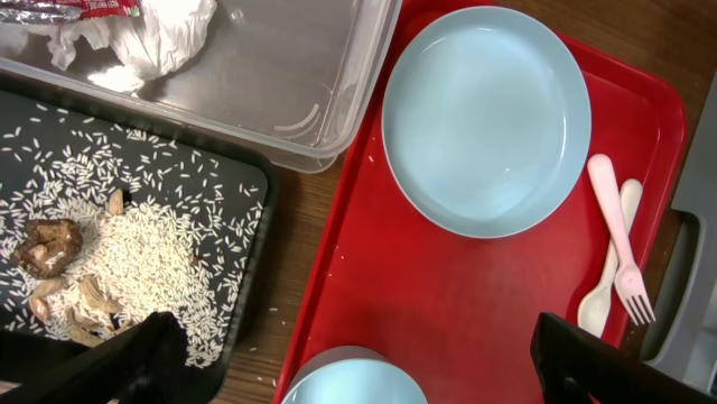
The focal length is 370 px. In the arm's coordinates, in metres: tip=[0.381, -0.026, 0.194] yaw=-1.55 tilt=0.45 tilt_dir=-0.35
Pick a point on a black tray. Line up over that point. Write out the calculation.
Black tray: at (43, 352)
Where the gripper would land: (315, 233)
Offset right in the picture ≈ -0.194 m
Offset up in the picture ≈ -0.082 m
Picture right, in the arm's axes = (cos(yaw), sin(yaw)) = (cos(-1.55), sin(-1.55)) = (0.021, -1.000)
Picture up, in the arm's axes = (-sin(yaw), cos(yaw)) = (1.000, 0.021)
Move = offset right × picture right + offset up × picture up = -0.194 × (0.021, -1.000) + (-0.082) × (1.000, 0.021) = (-0.086, 0.192) m
Target = tip + move = (0.381, -0.026) + (-0.086, 0.192) = (0.295, 0.166) m
Distance to move = √((-0.086)² + 0.192²) = 0.210 m
Lined up before the move (within 0.02 m)? 0.210 ≥ 0.02, so no
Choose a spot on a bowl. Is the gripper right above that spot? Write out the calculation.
Bowl: at (486, 118)
Where the gripper would land: (315, 233)
Offset right in the picture ≈ 0.145 m
Offset up in the picture ≈ 0.098 m
Picture right, in the arm's axes = (cos(yaw), sin(yaw)) = (cos(-1.55), sin(-1.55)) = (0.021, -1.000)
Picture up, in the arm's axes = (-sin(yaw), cos(yaw)) = (1.000, 0.021)
Move = offset right × picture right + offset up × picture up = 0.145 × (0.021, -1.000) + 0.098 × (1.000, 0.021) = (0.101, -0.143) m
Target = tip + move = (0.381, -0.026) + (0.101, -0.143) = (0.482, -0.169) m
Distance to move = √(0.101² + (-0.143)²) = 0.175 m
Lined up (within 0.02 m)? 0.175 ≥ 0.02, so no
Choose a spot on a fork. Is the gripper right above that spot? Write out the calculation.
Fork: at (631, 291)
Where the gripper would land: (315, 233)
Offset right in the picture ≈ 0.289 m
Offset up in the picture ≈ -0.055 m
Picture right, in the arm's axes = (cos(yaw), sin(yaw)) = (cos(-1.55), sin(-1.55)) = (0.021, -1.000)
Picture up, in the arm's axes = (-sin(yaw), cos(yaw)) = (1.000, 0.021)
Move = offset right × picture right + offset up × picture up = 0.289 × (0.021, -1.000) + (-0.055) × (1.000, 0.021) = (-0.049, -0.290) m
Target = tip + move = (0.381, -0.026) + (-0.049, -0.290) = (0.332, -0.316) m
Distance to move = √((-0.049)² + (-0.290)²) = 0.294 m
Lined up (within 0.02 m)? 0.294 ≥ 0.02, so no
